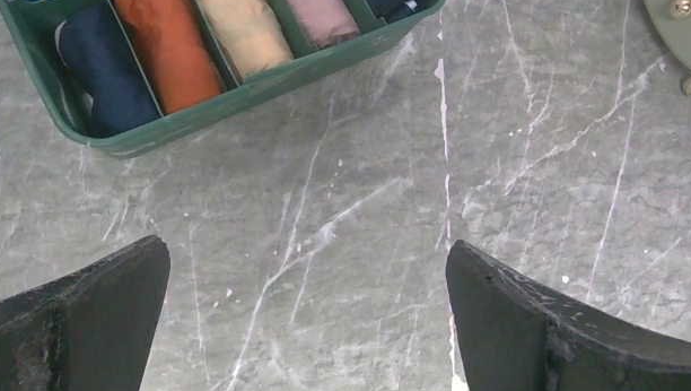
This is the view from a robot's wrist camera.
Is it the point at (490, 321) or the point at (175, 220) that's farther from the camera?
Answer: the point at (175, 220)
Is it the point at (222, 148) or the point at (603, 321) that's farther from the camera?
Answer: the point at (222, 148)
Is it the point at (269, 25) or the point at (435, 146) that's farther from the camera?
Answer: the point at (435, 146)
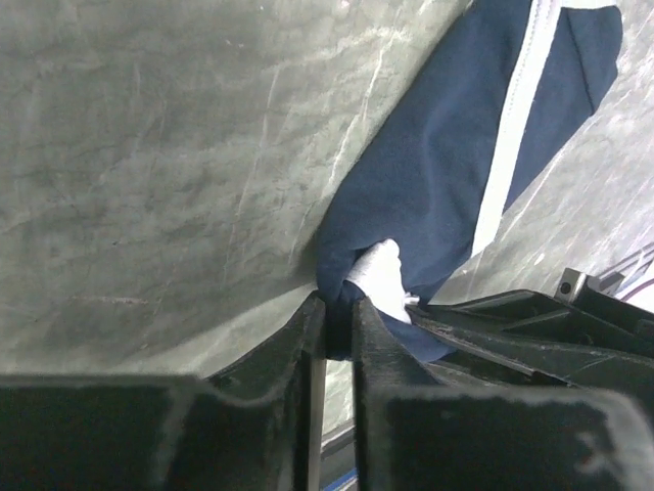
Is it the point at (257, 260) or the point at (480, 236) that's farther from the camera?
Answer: the point at (480, 236)
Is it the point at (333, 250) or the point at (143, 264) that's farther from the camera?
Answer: the point at (333, 250)
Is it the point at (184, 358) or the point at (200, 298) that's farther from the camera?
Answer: the point at (200, 298)
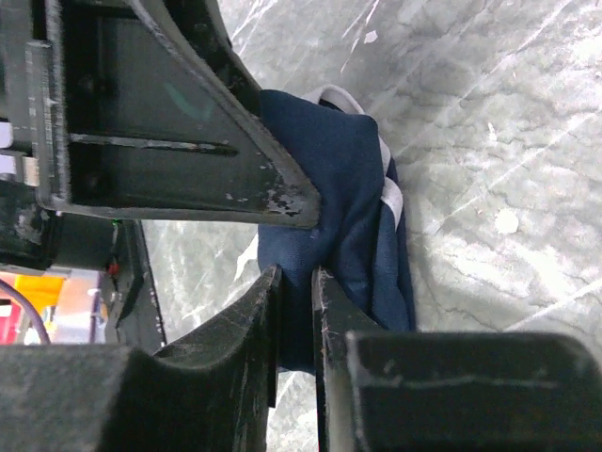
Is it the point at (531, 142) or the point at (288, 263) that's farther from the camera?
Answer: the point at (288, 263)
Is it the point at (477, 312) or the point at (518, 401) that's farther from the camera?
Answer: the point at (477, 312)
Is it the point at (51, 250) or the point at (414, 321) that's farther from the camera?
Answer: the point at (51, 250)
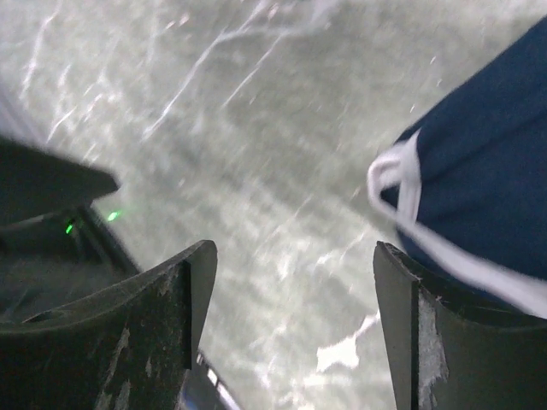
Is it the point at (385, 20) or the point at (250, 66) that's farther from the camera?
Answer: the point at (250, 66)
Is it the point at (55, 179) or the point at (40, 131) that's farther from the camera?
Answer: the point at (40, 131)
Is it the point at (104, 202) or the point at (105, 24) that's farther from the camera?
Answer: the point at (104, 202)
